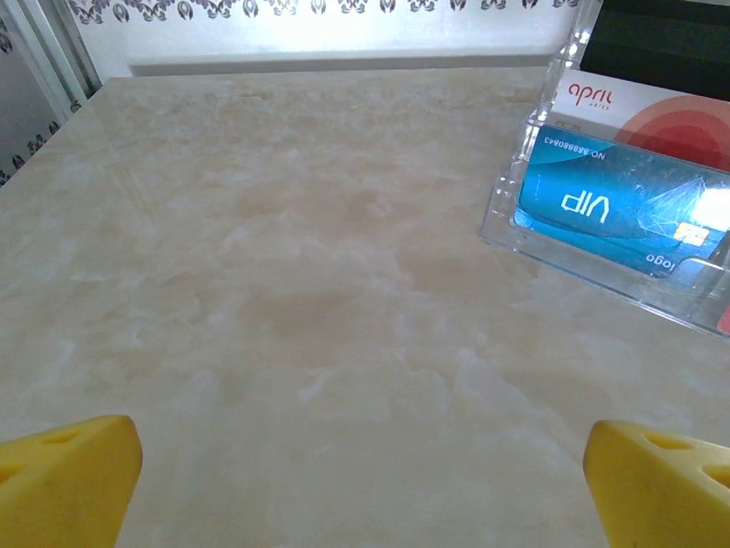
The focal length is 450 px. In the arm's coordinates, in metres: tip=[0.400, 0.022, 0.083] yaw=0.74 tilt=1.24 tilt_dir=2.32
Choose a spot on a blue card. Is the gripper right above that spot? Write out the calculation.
Blue card: at (605, 211)
Going straight down, the gripper lands at: (364, 540)
Gap right in the image: about 0.112 m
Gap up in the image: about 0.127 m
Image right, in the arm's axes = (cos(yaw), sin(yaw)) = (cos(0.74), sin(0.74)) = (0.738, 0.674)
Image up, in the arm's axes = (-sin(yaw), cos(yaw)) = (-0.674, 0.738)
Move = gap right * image right + gap up * image up = 0.112 * (0.738, 0.674) + 0.127 * (-0.674, 0.738) = (-0.003, 0.169) m
Target = tip + move = (0.400, 0.022) + (-0.003, 0.169) = (0.397, 0.191) m
Length of the move = sqrt((-0.003)^2 + 0.169^2) = 0.169 m
Lined up (within 0.02 m)? 0.169 >= 0.02, so no
